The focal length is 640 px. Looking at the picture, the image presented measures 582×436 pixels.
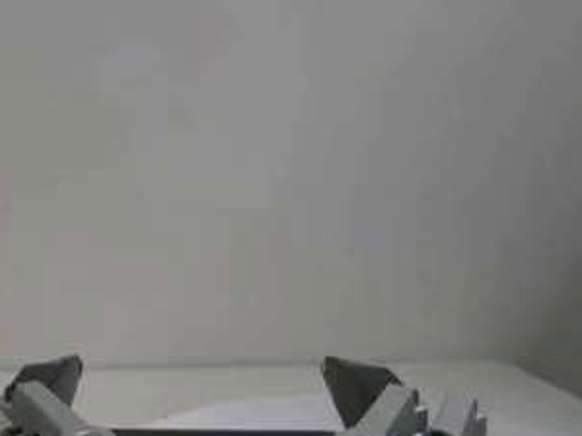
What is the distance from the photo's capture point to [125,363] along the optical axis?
69.6 cm

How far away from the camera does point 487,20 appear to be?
76.3 cm

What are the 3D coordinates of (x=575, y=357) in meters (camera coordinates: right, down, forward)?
(0.321, 0.161, 0.805)

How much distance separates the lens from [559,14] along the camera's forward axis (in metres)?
0.780

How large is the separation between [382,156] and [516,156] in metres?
0.155

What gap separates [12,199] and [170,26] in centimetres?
26.1

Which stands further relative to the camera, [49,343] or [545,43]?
[545,43]

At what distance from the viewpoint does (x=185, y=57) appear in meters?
0.699

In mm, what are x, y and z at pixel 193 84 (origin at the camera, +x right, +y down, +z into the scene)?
(-110, -148, 702)

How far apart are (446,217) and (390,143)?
106mm

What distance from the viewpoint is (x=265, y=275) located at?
72.6 cm

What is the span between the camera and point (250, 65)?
71.3cm

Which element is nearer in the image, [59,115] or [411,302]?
[59,115]

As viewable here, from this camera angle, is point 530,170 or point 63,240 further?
point 530,170

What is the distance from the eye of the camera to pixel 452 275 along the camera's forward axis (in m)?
0.769

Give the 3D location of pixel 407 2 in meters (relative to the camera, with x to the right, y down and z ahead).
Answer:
(0.125, -0.239, 0.744)

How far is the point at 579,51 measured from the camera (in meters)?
0.787

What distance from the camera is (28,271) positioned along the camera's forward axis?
2.217ft

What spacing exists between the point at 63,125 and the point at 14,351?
10.25 inches

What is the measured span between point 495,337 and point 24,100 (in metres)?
0.600

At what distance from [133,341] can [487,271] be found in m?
0.412
